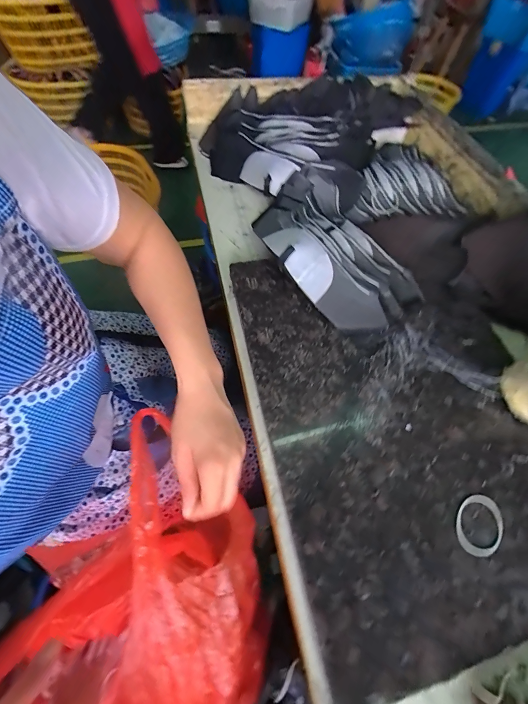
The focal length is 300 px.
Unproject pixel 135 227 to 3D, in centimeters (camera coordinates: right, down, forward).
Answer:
(-13.8, -13.4, 31.9)

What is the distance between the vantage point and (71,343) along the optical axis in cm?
21.7

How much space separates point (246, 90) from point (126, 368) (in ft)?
2.197

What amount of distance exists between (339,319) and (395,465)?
7.57 inches

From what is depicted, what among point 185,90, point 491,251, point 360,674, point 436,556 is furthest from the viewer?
point 185,90

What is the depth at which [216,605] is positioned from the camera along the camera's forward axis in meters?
0.299

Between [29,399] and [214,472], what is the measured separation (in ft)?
0.515

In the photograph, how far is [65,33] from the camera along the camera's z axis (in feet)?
5.246

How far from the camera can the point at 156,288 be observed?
0.311m

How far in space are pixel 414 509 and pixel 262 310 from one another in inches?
11.67

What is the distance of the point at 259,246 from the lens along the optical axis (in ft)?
1.692

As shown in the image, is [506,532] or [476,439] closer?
[506,532]

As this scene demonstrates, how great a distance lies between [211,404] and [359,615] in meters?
0.230

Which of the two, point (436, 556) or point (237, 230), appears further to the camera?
point (237, 230)

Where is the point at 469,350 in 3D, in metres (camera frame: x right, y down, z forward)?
(0.286, -0.002, 0.414)

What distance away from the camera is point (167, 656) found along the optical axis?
0.304 meters

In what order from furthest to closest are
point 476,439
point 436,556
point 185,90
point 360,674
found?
1. point 185,90
2. point 476,439
3. point 436,556
4. point 360,674

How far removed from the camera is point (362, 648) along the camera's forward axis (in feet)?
0.825

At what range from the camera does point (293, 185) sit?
531 millimetres

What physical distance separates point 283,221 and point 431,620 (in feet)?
1.749

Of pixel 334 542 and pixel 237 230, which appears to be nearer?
pixel 334 542

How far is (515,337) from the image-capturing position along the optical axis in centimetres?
47.5

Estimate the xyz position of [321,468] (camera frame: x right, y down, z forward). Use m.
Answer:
(0.063, 0.127, 0.324)
